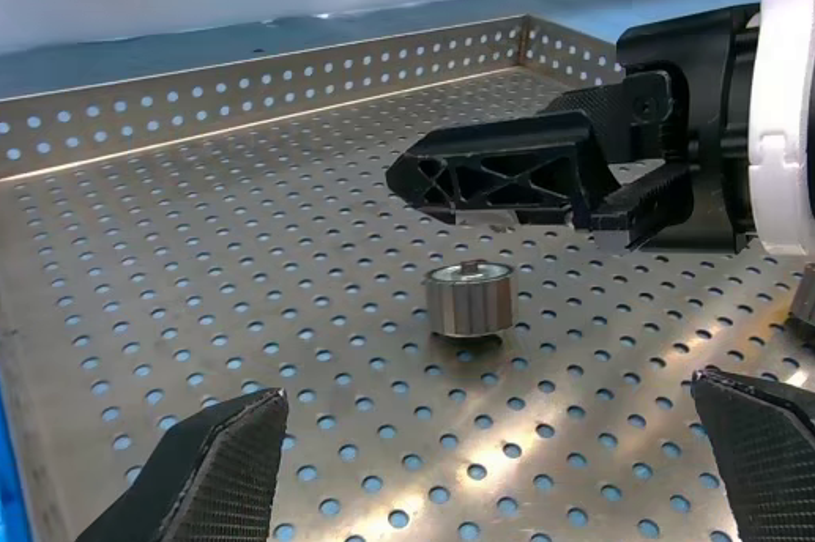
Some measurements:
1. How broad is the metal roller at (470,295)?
4 cm.
